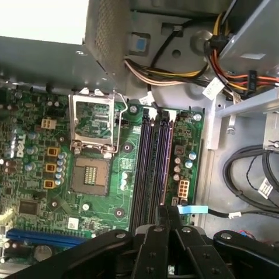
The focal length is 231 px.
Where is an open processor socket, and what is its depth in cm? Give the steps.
Pixel: (93, 174)
Edge pixels: (72, 173), (108, 178)
Span in pixels = √((108 − 72)² + (178 − 173)²) = 36 px
Real span ≈ 4.1 cm
Distance = focal length × real span ÷ span in pixels = 231 × 4.1 ÷ 36 = 26.3 cm
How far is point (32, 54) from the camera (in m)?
0.145
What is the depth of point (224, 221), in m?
0.275
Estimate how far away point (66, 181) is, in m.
0.263
